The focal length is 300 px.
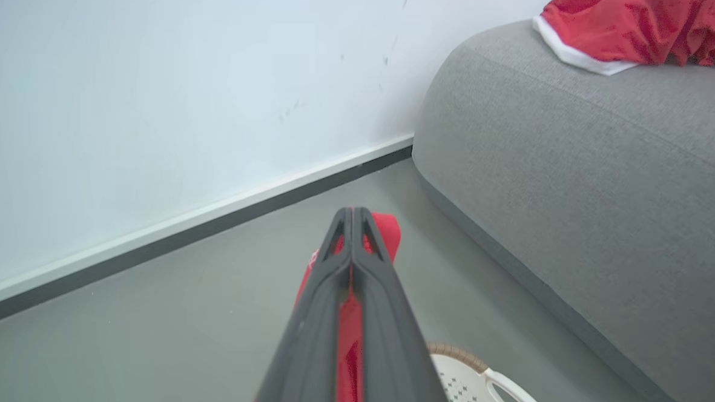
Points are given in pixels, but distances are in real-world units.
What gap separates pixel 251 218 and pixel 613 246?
21.66 inches

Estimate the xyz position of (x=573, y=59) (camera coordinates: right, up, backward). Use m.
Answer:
(0.246, 0.161, -0.329)

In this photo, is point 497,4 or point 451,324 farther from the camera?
point 497,4

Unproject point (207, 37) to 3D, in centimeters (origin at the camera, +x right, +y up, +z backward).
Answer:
(-18.9, 20.7, -36.1)

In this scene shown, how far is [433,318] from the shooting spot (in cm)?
46.3

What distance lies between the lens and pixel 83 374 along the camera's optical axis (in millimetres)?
370

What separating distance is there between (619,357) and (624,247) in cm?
15.9

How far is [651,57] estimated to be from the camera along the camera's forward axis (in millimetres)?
304

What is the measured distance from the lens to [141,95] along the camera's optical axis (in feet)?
1.173

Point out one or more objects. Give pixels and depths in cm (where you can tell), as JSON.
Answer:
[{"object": "red cloth", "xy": [385, 233]}, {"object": "dark baseboard", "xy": [204, 229], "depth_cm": 52.8}]

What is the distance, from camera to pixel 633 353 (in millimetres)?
319

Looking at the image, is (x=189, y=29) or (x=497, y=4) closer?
(x=189, y=29)

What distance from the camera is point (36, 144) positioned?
0.322 meters

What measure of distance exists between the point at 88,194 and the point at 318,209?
37.2cm

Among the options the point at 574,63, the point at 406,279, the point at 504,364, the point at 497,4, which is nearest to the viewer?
the point at 574,63

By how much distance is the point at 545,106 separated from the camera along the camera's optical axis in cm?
33.5

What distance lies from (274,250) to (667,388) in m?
0.561

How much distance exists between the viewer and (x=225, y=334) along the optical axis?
427mm
